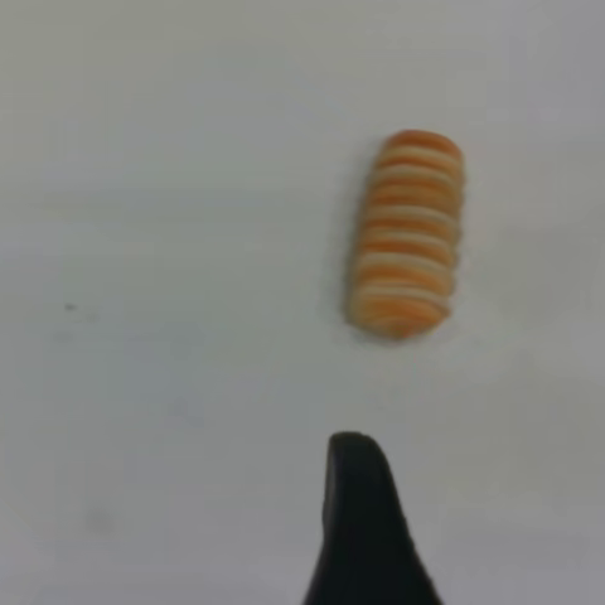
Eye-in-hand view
Question: Estimate the distance between the camera and the striped bread. Give it in millimetres.
Answer: 456

Question: the striped bread, width
Give it in millimetres.
Answer: 59

